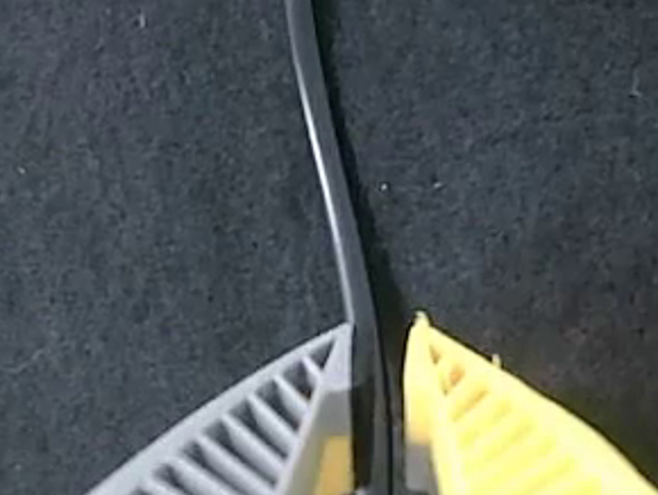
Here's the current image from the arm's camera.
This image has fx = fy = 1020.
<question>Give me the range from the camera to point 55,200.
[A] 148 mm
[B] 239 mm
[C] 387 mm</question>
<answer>A</answer>
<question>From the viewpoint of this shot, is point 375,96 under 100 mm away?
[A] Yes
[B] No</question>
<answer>B</answer>
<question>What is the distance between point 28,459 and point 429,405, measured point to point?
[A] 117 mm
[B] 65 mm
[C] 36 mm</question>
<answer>B</answer>
